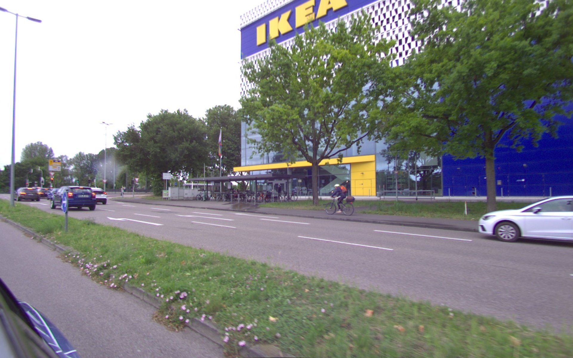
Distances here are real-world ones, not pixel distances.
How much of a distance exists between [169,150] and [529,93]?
111 ft

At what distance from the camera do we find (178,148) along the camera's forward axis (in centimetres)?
3955

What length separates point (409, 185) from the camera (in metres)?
34.2

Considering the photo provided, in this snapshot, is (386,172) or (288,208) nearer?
(288,208)

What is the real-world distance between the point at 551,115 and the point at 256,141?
18.5 meters

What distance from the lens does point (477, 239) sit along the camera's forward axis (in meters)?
9.17

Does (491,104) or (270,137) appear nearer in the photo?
(491,104)

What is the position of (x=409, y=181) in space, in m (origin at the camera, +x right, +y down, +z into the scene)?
(14.58, 0.37, 34.19)

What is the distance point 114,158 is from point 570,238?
41.6 meters

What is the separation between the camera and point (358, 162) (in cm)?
3831

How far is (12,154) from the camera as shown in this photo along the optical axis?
18729mm

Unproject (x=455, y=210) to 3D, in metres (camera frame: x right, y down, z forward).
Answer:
(10.68, 1.94, 18.36)

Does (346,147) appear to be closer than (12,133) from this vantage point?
No

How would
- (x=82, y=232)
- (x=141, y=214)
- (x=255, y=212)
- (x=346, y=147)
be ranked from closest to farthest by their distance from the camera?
(x=82, y=232)
(x=141, y=214)
(x=255, y=212)
(x=346, y=147)

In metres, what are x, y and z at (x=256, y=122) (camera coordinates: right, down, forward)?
(-2.01, -4.28, 23.70)

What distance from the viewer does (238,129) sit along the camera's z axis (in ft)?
224

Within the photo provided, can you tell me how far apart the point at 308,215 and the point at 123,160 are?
29.5m

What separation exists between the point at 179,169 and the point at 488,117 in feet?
104

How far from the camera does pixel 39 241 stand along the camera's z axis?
25.9 ft

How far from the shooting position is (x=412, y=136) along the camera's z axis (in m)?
16.4

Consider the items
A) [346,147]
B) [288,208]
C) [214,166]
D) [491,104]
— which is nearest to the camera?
[491,104]

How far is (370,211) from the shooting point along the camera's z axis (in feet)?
61.7

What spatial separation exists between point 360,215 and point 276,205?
31.3ft
